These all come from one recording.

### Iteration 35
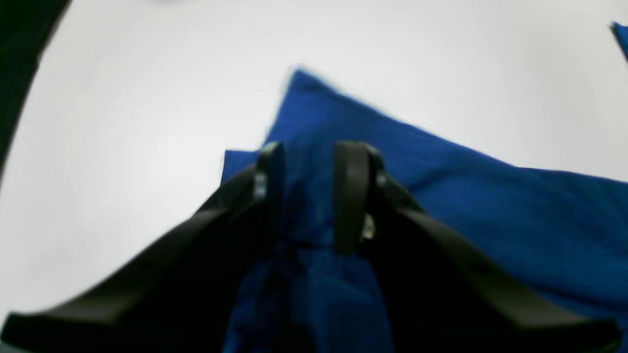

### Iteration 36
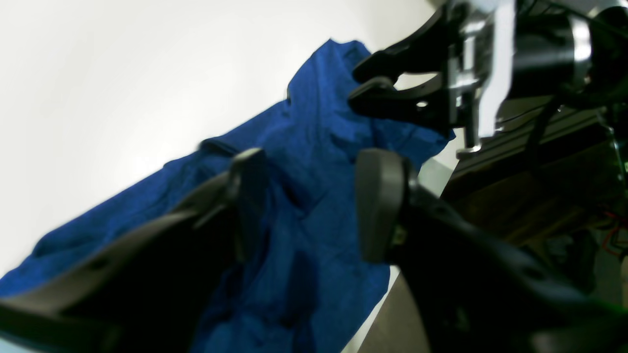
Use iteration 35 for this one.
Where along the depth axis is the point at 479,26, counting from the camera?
0.213 m
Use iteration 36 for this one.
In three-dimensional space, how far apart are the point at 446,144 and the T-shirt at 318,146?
0.188 m
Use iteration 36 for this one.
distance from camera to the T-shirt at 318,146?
0.271 m
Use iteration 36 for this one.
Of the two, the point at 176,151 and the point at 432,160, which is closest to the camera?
the point at 176,151
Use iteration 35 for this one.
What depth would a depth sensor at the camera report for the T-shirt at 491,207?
0.174 m
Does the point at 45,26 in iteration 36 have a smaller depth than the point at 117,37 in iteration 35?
no
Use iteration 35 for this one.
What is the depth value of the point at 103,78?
0.154 m
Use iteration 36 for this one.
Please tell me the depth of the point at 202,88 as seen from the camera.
0.235 m
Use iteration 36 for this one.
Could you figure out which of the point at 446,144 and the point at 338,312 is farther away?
the point at 446,144
